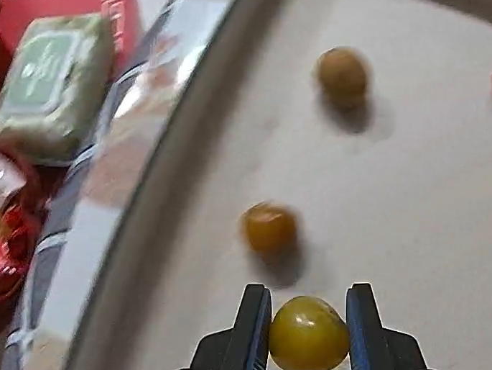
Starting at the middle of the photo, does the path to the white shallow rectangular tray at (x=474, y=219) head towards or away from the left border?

away from

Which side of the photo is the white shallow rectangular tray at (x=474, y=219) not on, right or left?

left

